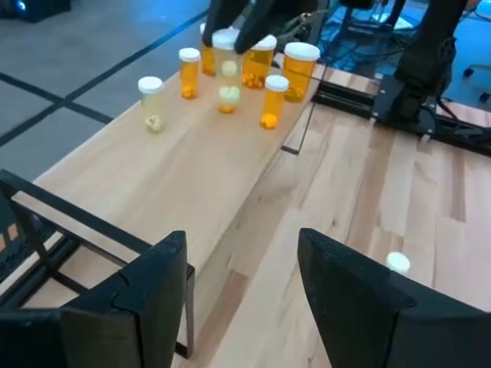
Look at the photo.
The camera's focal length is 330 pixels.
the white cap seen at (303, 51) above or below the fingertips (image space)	above
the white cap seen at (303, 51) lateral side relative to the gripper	right
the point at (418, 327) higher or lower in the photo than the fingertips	lower
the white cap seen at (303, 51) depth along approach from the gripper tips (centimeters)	36.1
